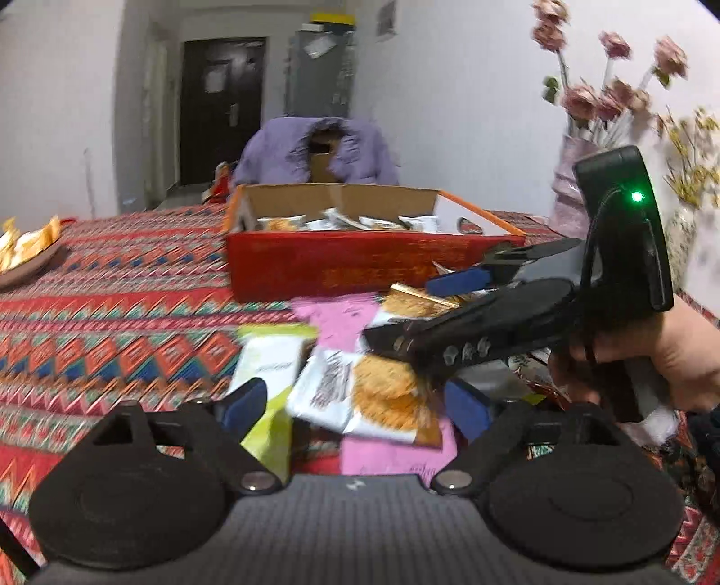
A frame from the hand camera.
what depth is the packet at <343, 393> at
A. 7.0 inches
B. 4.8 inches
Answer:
A
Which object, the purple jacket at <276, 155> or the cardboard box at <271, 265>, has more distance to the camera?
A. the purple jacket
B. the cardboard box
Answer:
A
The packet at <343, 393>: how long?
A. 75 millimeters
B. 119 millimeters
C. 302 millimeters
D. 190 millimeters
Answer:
A
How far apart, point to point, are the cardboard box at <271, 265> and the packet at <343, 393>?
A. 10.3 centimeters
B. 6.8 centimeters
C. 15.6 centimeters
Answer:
C
